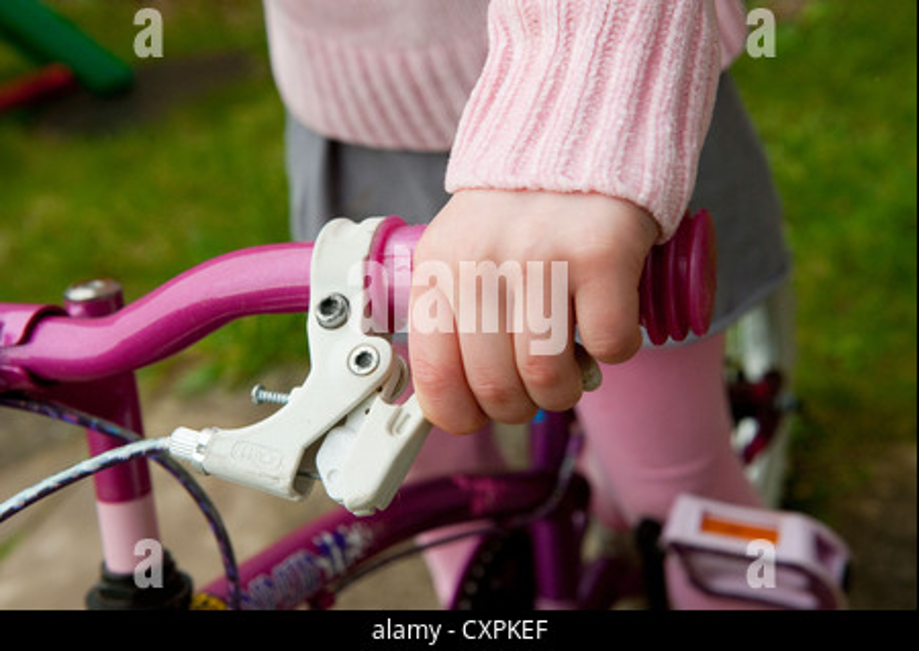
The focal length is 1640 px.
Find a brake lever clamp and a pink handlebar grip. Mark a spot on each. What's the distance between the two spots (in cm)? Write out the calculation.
Brake lever clamp: at (327, 398), depth ≈ 49.2 cm
Pink handlebar grip: at (658, 288), depth ≈ 48.4 cm
Gap in the image plane ≈ 10.4 cm
Depth gap = 49.2 − 48.4 = 0.8 cm
Total distance = √(gap in the image plane² + depth gap²) = √(10.4² + 0.8²) = 10.4 cm
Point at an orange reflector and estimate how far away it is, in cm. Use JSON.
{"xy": [738, 529], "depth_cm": 76.0}
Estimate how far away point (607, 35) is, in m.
0.52
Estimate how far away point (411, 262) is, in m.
0.50
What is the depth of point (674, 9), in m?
0.53
